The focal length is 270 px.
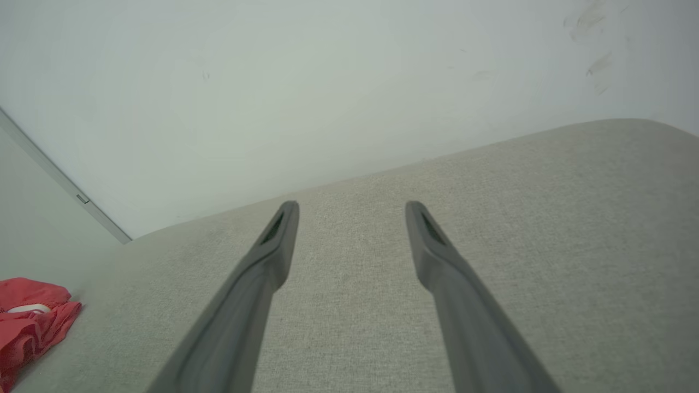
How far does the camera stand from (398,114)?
0.565 metres

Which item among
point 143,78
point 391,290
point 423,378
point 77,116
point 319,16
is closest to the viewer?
point 423,378

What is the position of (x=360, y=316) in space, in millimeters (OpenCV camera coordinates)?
(12, 110, 236)

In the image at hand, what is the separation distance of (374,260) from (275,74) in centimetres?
45.6

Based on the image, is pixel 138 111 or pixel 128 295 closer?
pixel 128 295

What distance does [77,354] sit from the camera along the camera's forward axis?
331 mm

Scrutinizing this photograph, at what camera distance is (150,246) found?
55.0 centimetres

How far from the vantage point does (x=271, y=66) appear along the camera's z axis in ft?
1.795

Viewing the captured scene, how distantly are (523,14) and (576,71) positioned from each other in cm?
15.0

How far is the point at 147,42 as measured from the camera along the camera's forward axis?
1.810 ft

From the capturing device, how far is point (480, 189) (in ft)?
1.054

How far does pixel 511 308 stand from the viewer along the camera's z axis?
0.654 feet

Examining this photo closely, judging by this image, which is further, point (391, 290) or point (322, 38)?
point (322, 38)

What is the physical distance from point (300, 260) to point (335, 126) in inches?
14.14

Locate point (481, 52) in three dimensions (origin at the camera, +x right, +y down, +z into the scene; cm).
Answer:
(24.9, -26.1, 48.5)

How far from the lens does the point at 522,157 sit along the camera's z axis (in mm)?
350

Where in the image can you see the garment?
(29,322)

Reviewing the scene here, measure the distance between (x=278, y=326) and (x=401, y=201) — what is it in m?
0.206
